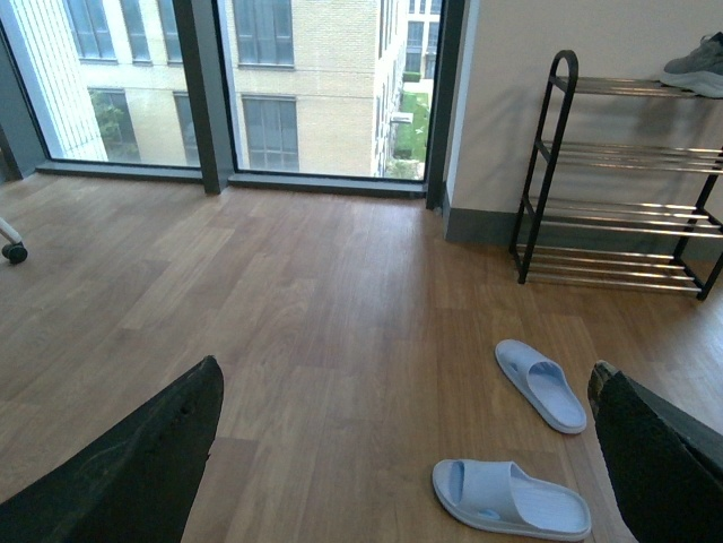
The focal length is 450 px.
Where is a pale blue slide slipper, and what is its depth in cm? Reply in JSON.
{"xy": [538, 378], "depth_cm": 78.9}
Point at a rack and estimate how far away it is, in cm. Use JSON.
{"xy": [679, 223], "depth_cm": 109.4}
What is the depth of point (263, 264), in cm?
117.0
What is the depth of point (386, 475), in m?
0.658
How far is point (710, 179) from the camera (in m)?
1.044
